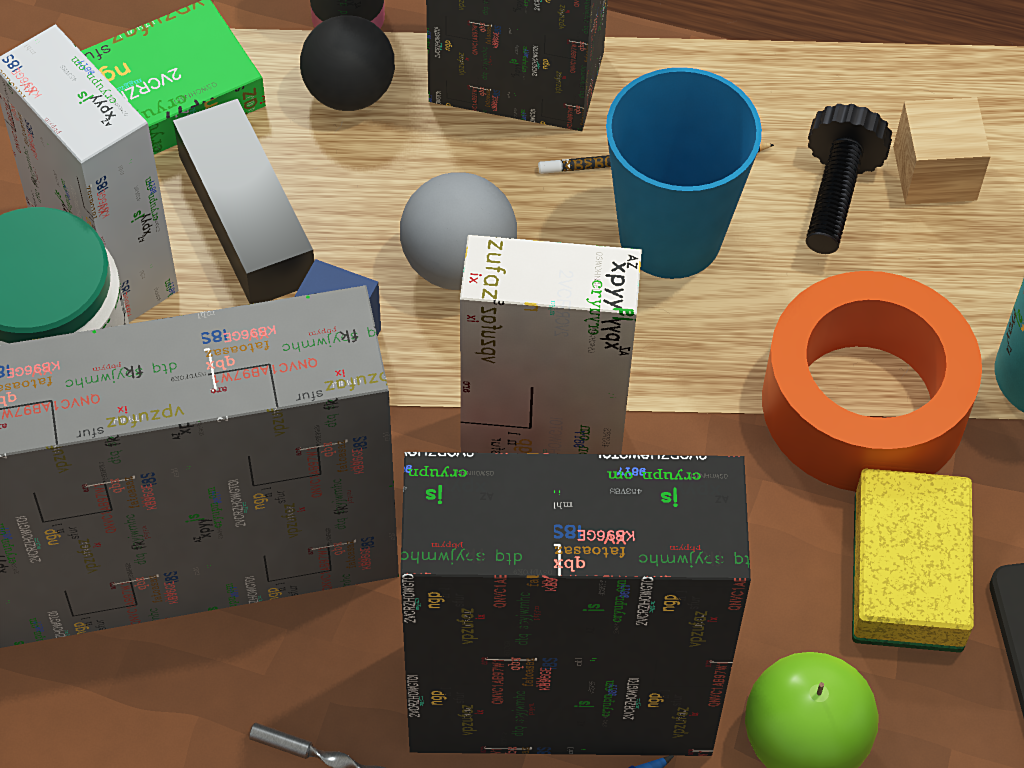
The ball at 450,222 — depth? 1.32 metres.
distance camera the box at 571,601 1.08 metres.
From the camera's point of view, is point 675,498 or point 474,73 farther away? Point 474,73.
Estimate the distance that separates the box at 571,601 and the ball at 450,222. 0.32 metres.
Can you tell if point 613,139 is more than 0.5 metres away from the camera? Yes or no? Yes.
